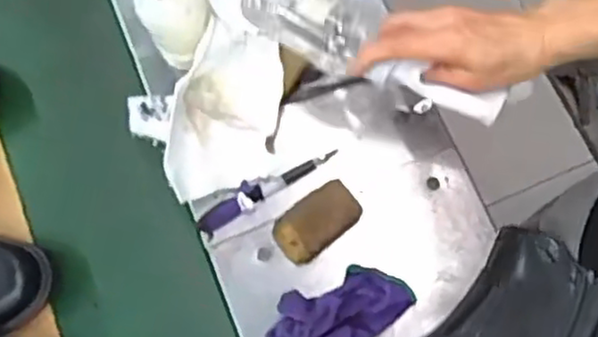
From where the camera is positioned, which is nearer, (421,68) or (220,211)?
(421,68)

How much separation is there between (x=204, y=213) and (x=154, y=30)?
0.15 m

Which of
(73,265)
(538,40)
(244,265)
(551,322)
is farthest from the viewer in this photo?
(73,265)

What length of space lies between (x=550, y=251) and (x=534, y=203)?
1.10 m

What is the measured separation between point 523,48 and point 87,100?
52.9cm

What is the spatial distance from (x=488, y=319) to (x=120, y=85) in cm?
62.1

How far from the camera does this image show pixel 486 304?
1.082ft

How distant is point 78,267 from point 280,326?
22.1 centimetres

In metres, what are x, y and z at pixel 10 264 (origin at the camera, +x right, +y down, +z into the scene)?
(-0.243, 0.081, 0.603)

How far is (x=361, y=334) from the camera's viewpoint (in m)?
0.54

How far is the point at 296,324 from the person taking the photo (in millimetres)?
526

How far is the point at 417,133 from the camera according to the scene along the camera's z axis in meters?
0.60

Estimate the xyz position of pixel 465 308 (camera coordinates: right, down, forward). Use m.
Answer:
(0.082, 0.069, 0.338)

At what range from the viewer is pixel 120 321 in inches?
24.66

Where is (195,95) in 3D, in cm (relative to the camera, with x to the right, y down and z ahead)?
(-8.8, -6.3, 60.7)

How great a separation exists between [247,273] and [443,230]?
0.17 metres

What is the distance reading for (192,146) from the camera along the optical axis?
0.58 m

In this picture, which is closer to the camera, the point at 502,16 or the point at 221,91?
the point at 502,16

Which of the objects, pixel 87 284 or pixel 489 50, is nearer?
pixel 489 50

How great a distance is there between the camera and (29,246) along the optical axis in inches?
24.14

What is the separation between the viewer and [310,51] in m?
0.55

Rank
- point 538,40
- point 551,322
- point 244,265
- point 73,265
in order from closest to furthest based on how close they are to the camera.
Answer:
point 551,322 < point 538,40 < point 244,265 < point 73,265

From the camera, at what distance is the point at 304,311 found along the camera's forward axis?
52.6cm
